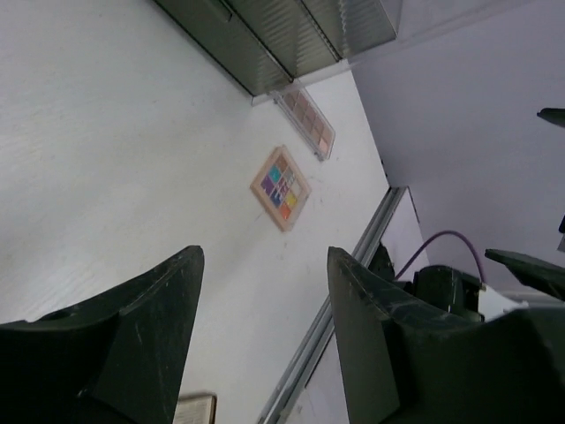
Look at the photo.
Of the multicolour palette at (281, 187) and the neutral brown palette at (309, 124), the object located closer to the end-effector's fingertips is the multicolour palette.
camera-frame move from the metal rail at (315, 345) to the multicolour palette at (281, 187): 42 millimetres left, 190 millimetres up and 26 millimetres back
